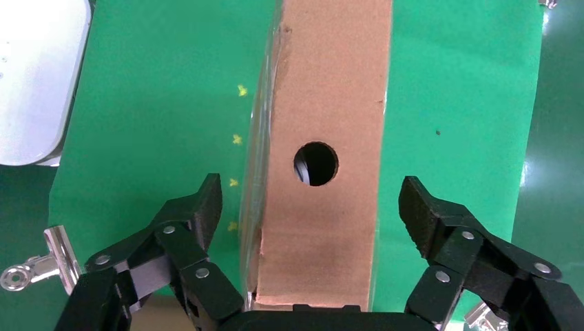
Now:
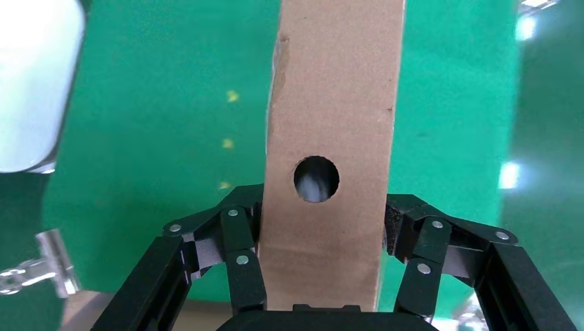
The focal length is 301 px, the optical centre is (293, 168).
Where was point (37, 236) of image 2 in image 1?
[44, 232]
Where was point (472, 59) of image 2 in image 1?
[489, 54]
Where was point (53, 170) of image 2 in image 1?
[59, 165]
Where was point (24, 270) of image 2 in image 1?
[30, 267]
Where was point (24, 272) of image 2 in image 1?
[30, 269]
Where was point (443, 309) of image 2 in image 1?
[456, 312]
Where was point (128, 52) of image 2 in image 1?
[134, 46]
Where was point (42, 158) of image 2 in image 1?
[49, 152]
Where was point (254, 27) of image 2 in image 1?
[263, 20]
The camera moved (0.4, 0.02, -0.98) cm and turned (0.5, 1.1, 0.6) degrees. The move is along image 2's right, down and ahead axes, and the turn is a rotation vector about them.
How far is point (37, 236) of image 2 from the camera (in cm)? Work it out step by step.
Same point in image 1: (44, 232)
Lens distortion: small
With the camera's turn undone = (44, 232) rotated by (-0.5, -1.1, -0.6) degrees = (34, 239)
Parallax in x = 34 − 37 = -3 px, too small to triangulate
Depth by eye ≈ 34.0 cm
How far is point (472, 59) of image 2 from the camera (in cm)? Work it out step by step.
Same point in image 1: (489, 54)
Lens distortion: small
With the camera's turn undone = (489, 54) rotated by (-0.5, -1.1, -0.6) degrees = (479, 56)
Parallax in x = 479 − 472 = 7 px, too small to triangulate
Depth by eye ≈ 42.5 cm
